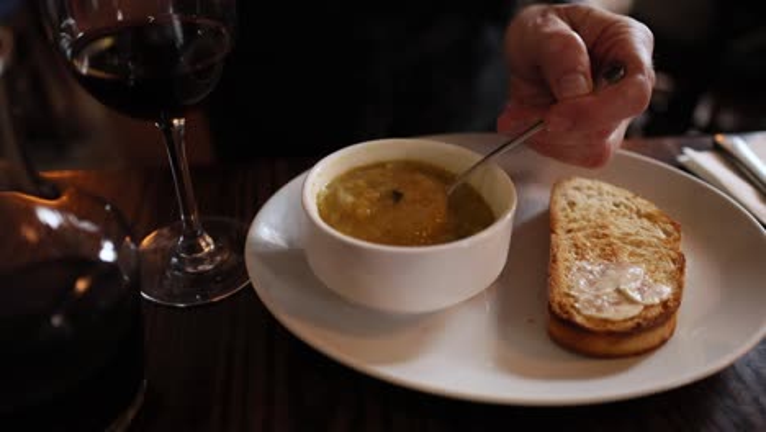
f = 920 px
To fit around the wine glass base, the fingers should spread 60 mm.
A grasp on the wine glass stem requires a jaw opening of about 10 mm.
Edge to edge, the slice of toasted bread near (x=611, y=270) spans 73 mm.
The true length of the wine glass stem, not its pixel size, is 92 mm.
